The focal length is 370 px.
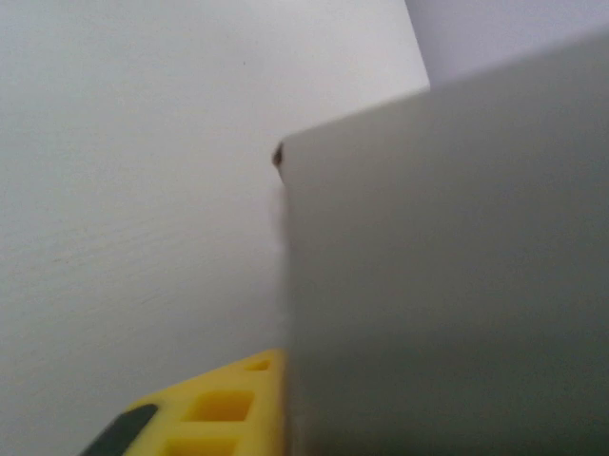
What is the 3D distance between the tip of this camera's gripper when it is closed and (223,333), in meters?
0.111

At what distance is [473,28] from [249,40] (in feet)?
1.721

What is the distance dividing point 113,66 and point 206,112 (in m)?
0.055

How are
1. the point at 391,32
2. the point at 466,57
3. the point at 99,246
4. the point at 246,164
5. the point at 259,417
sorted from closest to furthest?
the point at 259,417 < the point at 99,246 < the point at 246,164 < the point at 391,32 < the point at 466,57

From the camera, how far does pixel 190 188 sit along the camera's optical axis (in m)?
0.199

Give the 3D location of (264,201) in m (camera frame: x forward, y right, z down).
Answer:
(0.244, -0.024, -0.017)

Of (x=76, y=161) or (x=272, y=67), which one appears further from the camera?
(x=272, y=67)

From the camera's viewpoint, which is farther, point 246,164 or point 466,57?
point 466,57

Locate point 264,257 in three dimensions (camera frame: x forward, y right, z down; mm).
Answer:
(232, -23, 19)

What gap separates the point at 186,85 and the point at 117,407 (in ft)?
0.547

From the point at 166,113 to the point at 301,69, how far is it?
0.162 m

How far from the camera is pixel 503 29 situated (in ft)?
1.973

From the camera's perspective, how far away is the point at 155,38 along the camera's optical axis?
20.3 cm

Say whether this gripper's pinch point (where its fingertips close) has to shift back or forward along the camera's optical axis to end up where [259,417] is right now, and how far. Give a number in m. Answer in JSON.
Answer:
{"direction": "back", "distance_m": 0.032}

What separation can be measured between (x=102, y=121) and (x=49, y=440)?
12.8 centimetres

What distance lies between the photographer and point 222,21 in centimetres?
25.1

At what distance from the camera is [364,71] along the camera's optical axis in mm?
441

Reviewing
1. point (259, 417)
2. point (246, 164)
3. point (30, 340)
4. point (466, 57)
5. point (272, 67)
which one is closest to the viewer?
point (259, 417)

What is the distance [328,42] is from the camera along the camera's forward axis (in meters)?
0.379

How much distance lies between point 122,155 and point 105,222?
0.112 ft

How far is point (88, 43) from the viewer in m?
0.170

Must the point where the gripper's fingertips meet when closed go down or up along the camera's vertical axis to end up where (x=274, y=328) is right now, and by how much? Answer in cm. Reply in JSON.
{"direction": "down", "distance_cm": 2.6}

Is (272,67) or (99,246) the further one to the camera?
(272,67)

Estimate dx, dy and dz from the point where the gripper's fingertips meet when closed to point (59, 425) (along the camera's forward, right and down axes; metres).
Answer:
(0.036, -0.087, 0.034)

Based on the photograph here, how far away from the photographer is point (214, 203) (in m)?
0.209

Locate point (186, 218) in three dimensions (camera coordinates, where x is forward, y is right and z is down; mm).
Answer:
(192, -59, -5)

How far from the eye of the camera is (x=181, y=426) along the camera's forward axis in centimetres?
5.9
